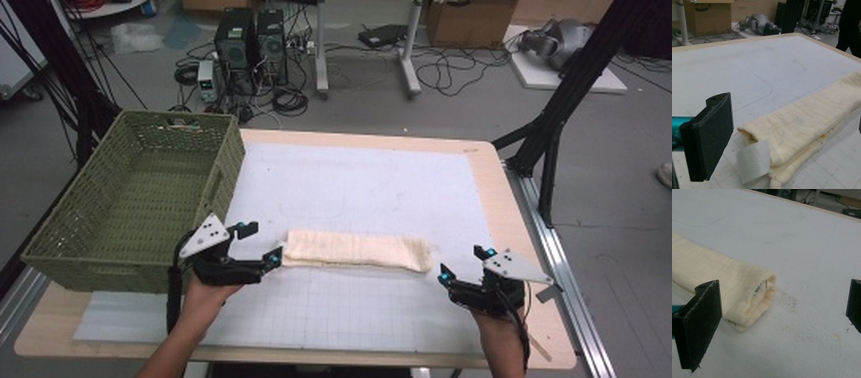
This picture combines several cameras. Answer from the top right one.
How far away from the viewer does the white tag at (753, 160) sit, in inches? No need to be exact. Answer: about 6 in
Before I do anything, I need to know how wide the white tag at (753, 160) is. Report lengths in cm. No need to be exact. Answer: about 3 cm
